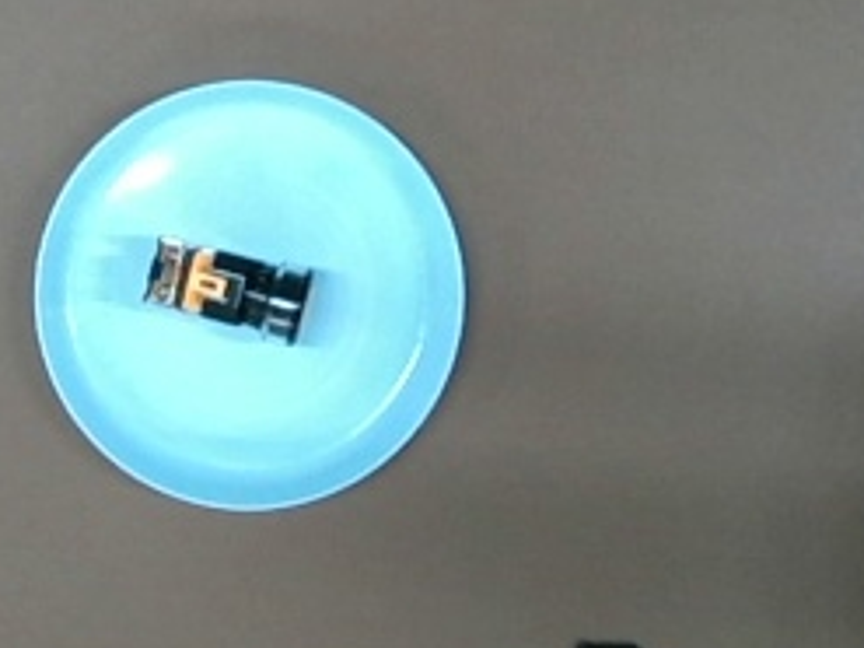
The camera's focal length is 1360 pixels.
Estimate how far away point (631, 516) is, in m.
0.61
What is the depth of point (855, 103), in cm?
60.8
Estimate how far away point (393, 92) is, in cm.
60.8
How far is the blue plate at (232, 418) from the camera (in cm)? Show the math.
True span ≈ 18.7 cm
Edge pixels: (250, 82), (250, 509)
Apparent span = 509 − 82 = 427 px
Distance = focal length × true span / apparent span = 1360 × 18.7 / 427 = 59.6 cm
